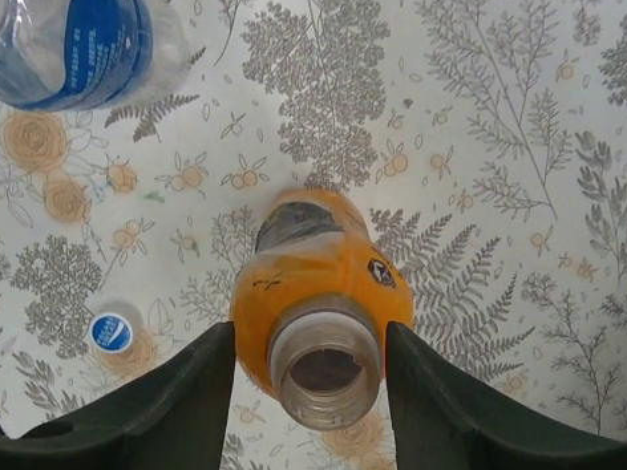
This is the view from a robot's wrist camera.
If the image is cropped to the columns between its right edge and the orange bottle at <324, 367>'s center, is the blue cap at <110, 331>'s center inside the crop?
no
Would it be accurate to say the orange bottle at <324, 367> is farther from the camera than the blue cap at <110, 331>?
no
With one ping from a sonar on the camera, would it pick up the echo off the blue cap at <110, 331> after the one off the orange bottle at <324, 367>?
yes
If the arms must not cross, with one working from the image's left and the other from its right, which object goes to the left arm, the blue cap at <110, 331> or the orange bottle at <324, 367>?
the blue cap
